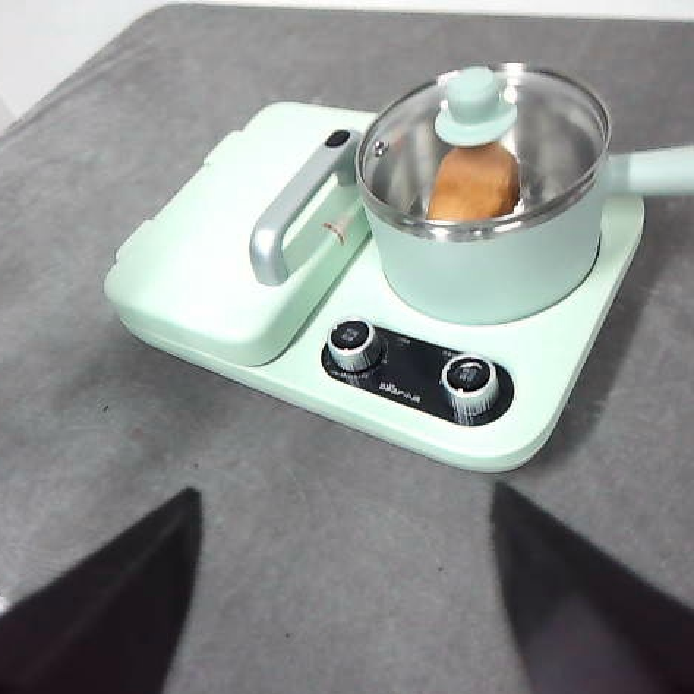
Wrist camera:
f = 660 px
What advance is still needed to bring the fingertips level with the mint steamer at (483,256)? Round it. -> about 28 centimeters
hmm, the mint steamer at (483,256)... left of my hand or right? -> right
